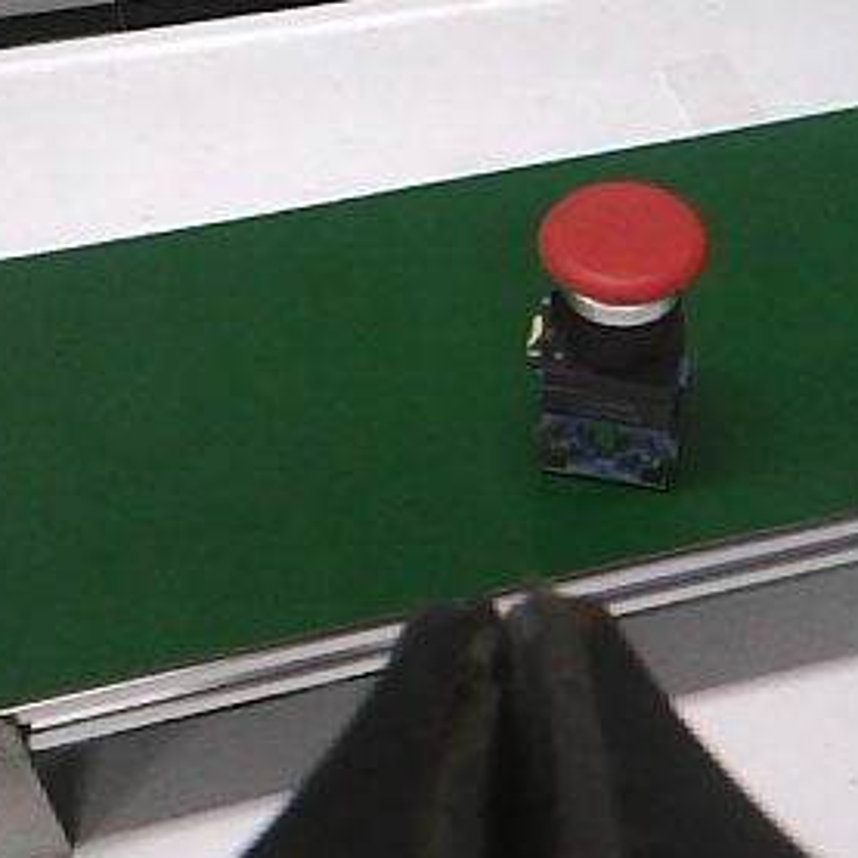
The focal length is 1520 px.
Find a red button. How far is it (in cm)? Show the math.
Position in the image: (621, 243)
Edges: (540, 243), (707, 243)
Apparent size = 707 − 540 = 167 px
Real size ≈ 3.8 cm
Distance from the camera = focal length × real size ÷ apparent size = 1520 × 3.8 ÷ 167 = 34.6 cm
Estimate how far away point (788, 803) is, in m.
0.401
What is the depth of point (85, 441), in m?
0.397
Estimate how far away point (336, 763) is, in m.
0.091
